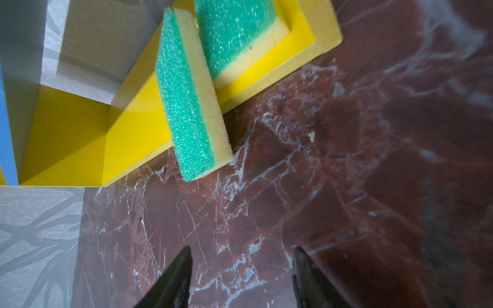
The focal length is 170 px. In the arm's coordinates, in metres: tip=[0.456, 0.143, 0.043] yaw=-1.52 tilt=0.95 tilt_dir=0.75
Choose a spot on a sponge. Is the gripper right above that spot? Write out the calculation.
Sponge: pixel (194, 116)
Spot straight below the gripper: (273, 242)
Offset right in the picture ~ -0.034 m
Offset up in the picture ~ 0.080 m
Picture right, in the arm's axes = (cos(yaw), sin(yaw)) = (cos(-1.52), sin(-1.52)) = (0.051, -0.999)
Picture up, in the arm's axes = (-sin(yaw), cos(yaw)) = (0.999, 0.051)
Move = offset right * picture right + offset up * picture up = -0.034 * (0.051, -0.999) + 0.080 * (0.999, 0.051) = (0.078, 0.038) m
Target = tip + move = (0.456, 0.143) + (0.078, 0.038) = (0.534, 0.181) m
Distance to move = sqrt(0.078**2 + 0.038**2) = 0.087 m
Lined up (within 0.02 m)? 0.087 >= 0.02, so no
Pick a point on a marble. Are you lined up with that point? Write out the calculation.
Marble: pixel (358, 174)
Spot straight below the gripper: (273, 242)
Offset right in the picture ~ 0.054 m
Offset up in the picture ~ 0.039 m
Picture right, in the arm's axes = (cos(yaw), sin(yaw)) = (cos(-1.52), sin(-1.52)) = (0.051, -0.999)
Picture up, in the arm's axes = (-sin(yaw), cos(yaw)) = (0.999, 0.051)
Move = offset right * picture right + offset up * picture up = 0.054 * (0.051, -0.999) + 0.039 * (0.999, 0.051) = (0.042, -0.052) m
Target = tip + move = (0.456, 0.143) + (0.042, -0.052) = (0.498, 0.091) m
Distance to move = sqrt(0.042**2 + (-0.052)**2) = 0.067 m
Lined up (within 0.02 m)? 0.067 >= 0.02, so no
